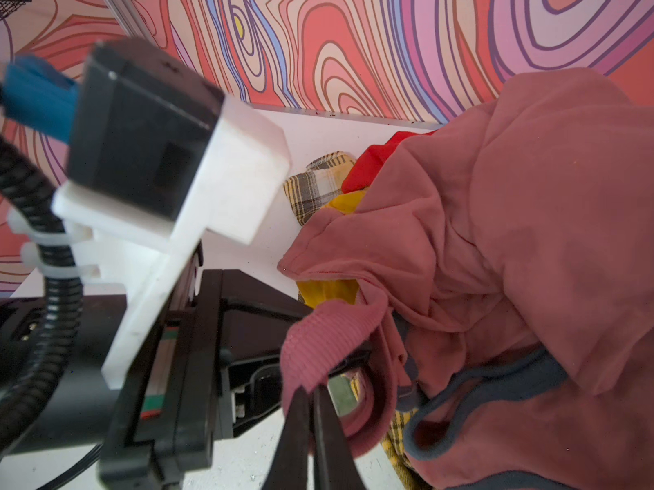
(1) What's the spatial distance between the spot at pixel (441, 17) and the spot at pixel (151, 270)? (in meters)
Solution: 0.461 m.
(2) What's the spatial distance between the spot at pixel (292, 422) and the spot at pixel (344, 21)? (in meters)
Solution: 0.505 m.
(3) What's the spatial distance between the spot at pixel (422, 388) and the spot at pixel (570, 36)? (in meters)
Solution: 0.415 m.
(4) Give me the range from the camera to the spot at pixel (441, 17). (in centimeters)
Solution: 37.4 cm.
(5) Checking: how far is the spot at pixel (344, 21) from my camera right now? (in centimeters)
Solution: 42.2 cm.
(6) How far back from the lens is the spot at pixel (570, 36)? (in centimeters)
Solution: 34.2 cm.
